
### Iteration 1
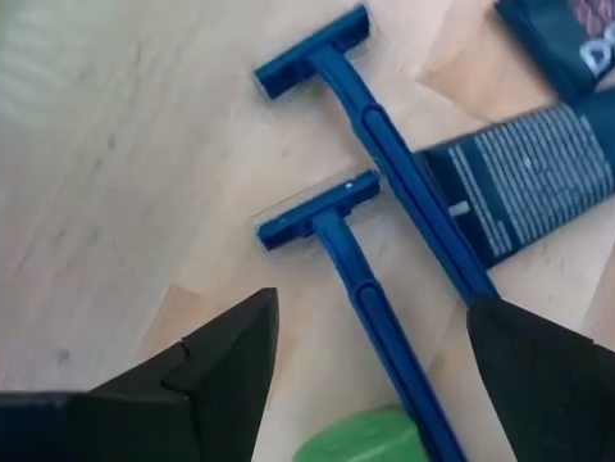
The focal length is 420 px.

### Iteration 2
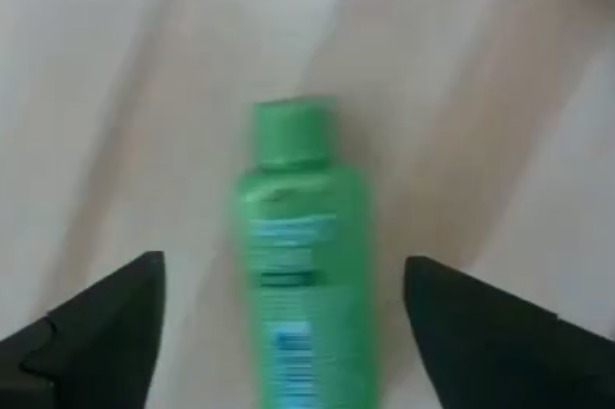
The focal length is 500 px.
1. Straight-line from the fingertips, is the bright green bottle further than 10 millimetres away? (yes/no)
Yes.
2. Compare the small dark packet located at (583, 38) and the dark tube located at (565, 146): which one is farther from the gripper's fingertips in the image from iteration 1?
The small dark packet.
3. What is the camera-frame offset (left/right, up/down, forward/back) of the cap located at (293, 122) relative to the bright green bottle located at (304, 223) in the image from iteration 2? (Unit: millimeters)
4 millimetres left, 27 millimetres up, 5 millimetres back.
